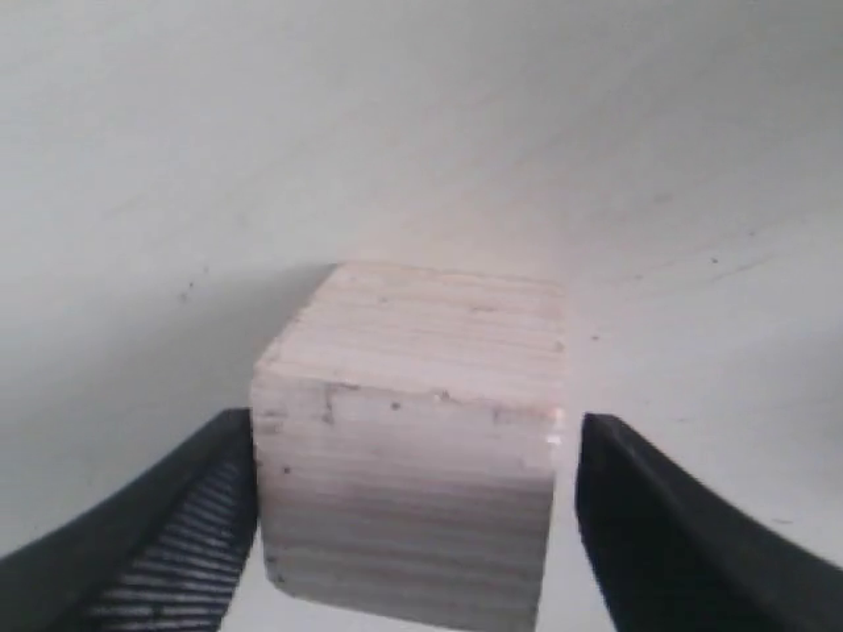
**How much should the hand move in the plane normal to the approach direction to point right at the large cube at (408, 394) (millimetres)?**
3 millimetres left, then 23 millimetres up.

